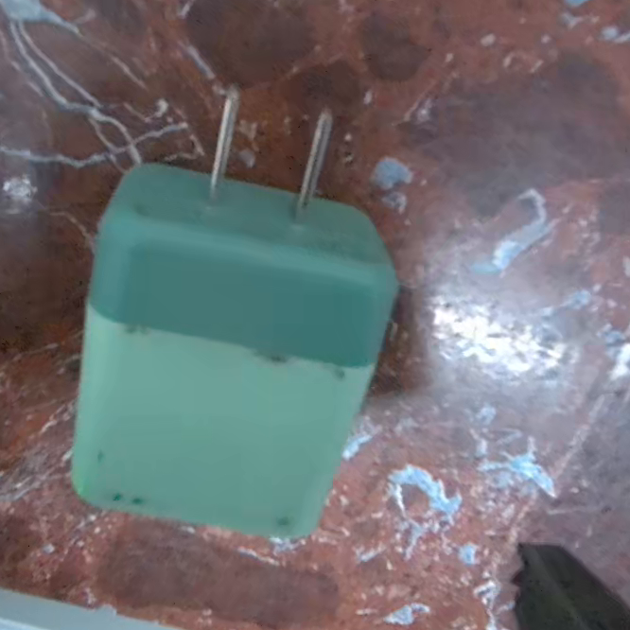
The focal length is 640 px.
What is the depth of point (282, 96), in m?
0.102
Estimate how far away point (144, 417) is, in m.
0.089
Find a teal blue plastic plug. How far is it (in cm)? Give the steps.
Location: (245, 285)
Edge pixels: (91, 285), (383, 337)
Size in pixels = sqrt((383 - 91)**2 + (337 - 285)**2) = 297 px
Actual size ~ 4.0 cm
Depth = focal length * actual size / size in pixels = 640 * 4.0 / 297 = 8.6 cm
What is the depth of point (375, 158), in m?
0.105
